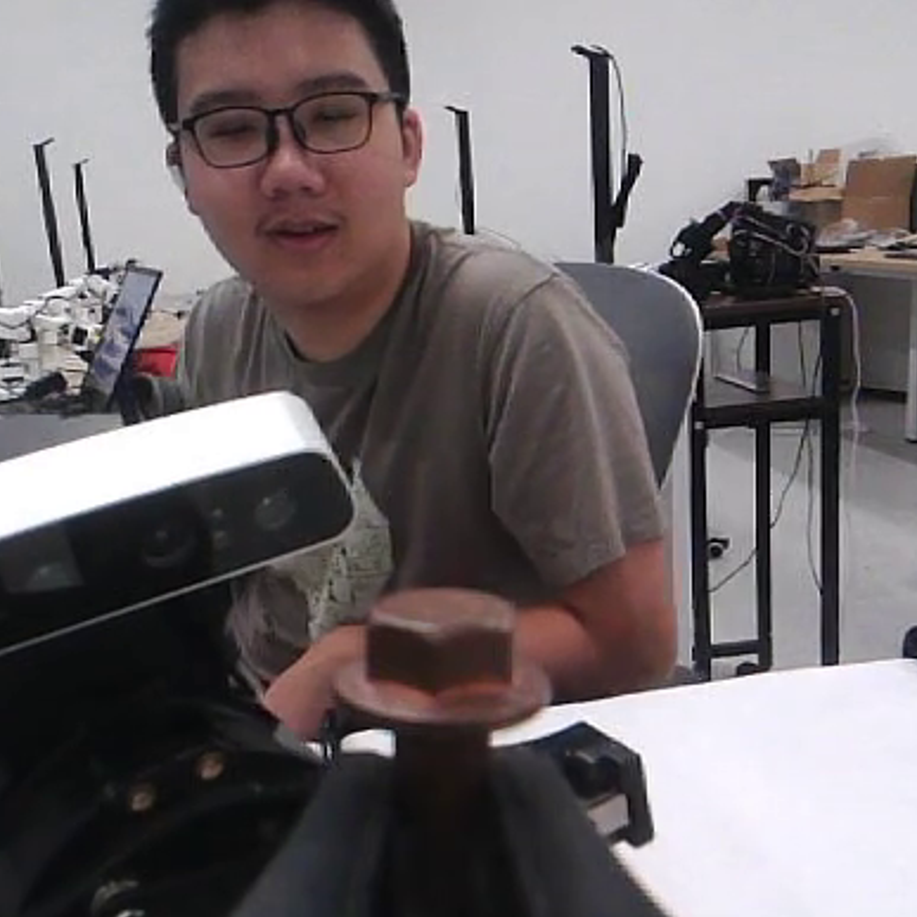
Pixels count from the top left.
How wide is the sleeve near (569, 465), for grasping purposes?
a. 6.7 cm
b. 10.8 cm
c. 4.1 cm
b.
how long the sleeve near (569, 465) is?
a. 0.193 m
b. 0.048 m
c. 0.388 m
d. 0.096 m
a.
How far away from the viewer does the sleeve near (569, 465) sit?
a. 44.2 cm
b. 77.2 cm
b.
